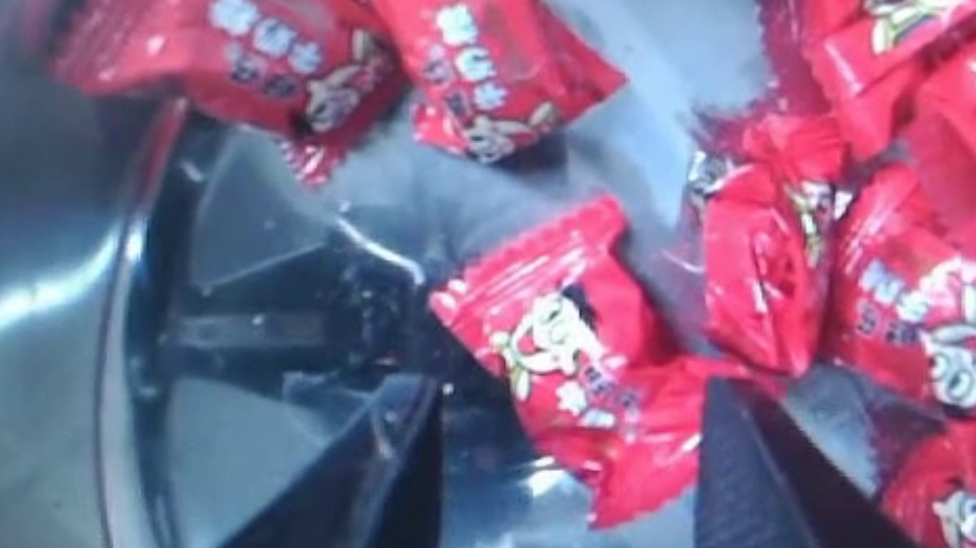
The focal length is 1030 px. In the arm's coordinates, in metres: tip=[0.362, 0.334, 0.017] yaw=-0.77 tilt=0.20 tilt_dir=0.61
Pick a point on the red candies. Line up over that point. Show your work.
Red candies: pixel (555, 347)
Going straight down, the gripper lands at: (573, 396)
Gap right in the image: about -0.002 m
Gap up in the image: about 0.006 m
Image right, in the arm's axes = (cos(yaw), sin(yaw)) = (cos(-0.77), sin(-0.77)) = (0.718, -0.696)
Image up, in the arm's axes = (-sin(yaw), cos(yaw)) = (0.696, 0.718)
Move = gap right * image right + gap up * image up = -0.002 * (0.718, -0.696) + 0.006 * (0.696, 0.718) = (0.003, 0.006) m
Goal = tip + move = (0.362, 0.334) + (0.003, 0.006) = (0.365, 0.340) m
Length of the move = sqrt(0.003^2 + 0.006^2) = 0.007 m
Lined up already (within 0.02 m)? 0.007 < 0.02, so yes
